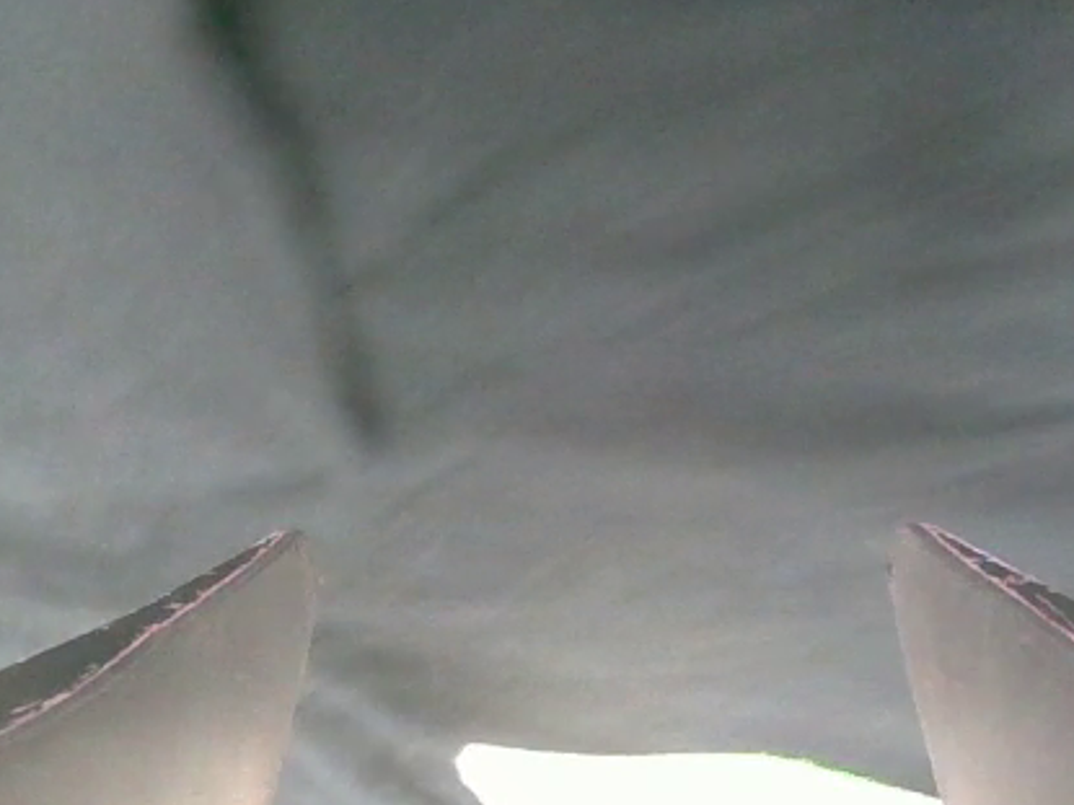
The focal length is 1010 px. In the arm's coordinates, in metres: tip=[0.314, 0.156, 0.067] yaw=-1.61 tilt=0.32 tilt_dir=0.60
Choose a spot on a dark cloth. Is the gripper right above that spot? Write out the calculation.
Dark cloth: at (684, 135)
Where the gripper would land: (654, 365)
Gap right in the image ≈ 0.004 m
Gap up in the image ≈ 0.045 m
Image right, in the arm's axes = (cos(yaw), sin(yaw)) = (cos(-1.61), sin(-1.61)) = (-0.039, -0.999)
Image up, in the arm's axes = (-sin(yaw), cos(yaw)) = (0.999, -0.039)
Move = gap right * image right + gap up * image up = 0.004 * (-0.039, -0.999) + 0.045 * (0.999, -0.039) = (0.045, -0.006) m
Target = tip + move = (0.314, 0.156) + (0.045, -0.006) = (0.359, 0.150) m
Distance to move = sqrt(0.045^2 + (-0.006)^2) = 0.045 m
Lined up (within 0.02 m)? 0.045 >= 0.02, so no
